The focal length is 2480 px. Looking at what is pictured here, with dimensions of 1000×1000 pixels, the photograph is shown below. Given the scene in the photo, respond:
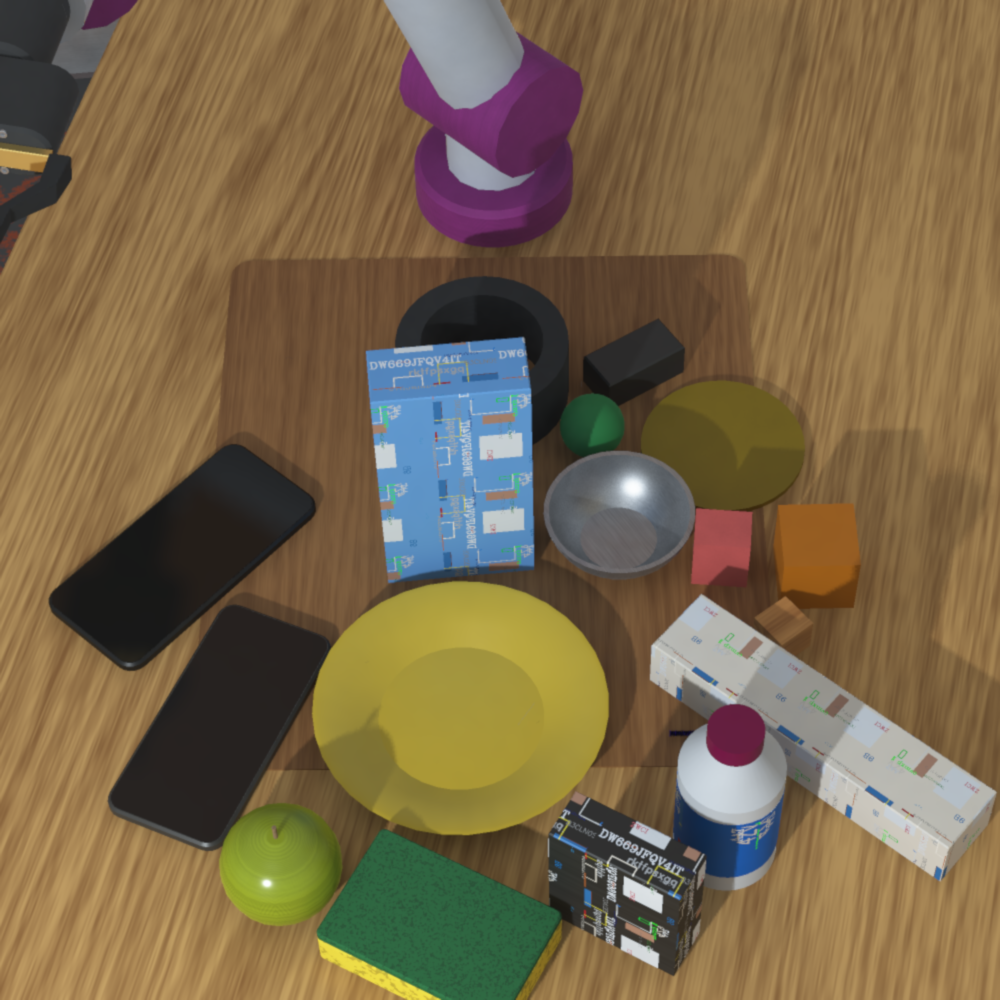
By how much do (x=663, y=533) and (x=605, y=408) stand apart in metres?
0.085

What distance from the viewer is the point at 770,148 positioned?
1689 mm

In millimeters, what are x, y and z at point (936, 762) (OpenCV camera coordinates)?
(239, 144, 1357)

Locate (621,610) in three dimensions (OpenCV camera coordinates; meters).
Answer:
(0.072, 0.065, 1.466)

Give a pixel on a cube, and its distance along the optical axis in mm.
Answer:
(785, 626), 1428 mm

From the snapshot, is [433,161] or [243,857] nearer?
[243,857]

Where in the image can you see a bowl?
(619,514)

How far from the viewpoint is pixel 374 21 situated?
1771 millimetres

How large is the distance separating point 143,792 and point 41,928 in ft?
0.308

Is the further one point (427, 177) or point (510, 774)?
point (427, 177)

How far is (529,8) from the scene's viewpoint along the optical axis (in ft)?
5.825

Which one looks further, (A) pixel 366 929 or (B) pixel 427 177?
(B) pixel 427 177

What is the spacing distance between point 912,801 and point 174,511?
47.7 cm

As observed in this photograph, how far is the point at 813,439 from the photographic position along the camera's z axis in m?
1.540

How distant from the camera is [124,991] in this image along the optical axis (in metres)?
1.329

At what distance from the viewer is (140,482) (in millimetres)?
1531

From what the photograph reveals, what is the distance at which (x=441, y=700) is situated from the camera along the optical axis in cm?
142.7

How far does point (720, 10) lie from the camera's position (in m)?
1.770

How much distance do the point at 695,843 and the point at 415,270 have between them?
47.7cm
